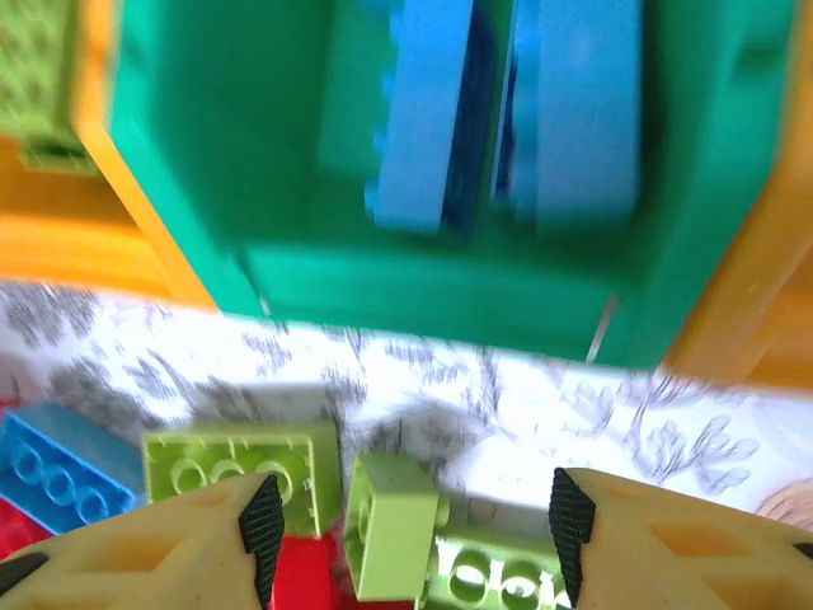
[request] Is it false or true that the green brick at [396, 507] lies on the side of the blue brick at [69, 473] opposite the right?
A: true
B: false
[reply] B
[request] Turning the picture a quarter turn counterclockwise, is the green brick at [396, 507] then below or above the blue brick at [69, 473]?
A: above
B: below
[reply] A
